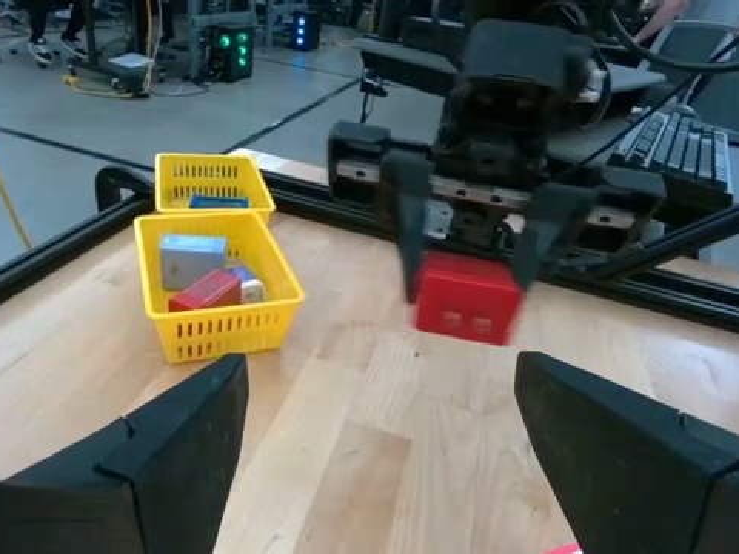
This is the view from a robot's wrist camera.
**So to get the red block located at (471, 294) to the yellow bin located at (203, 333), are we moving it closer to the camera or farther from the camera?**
Farther

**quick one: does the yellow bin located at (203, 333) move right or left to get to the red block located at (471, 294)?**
Right

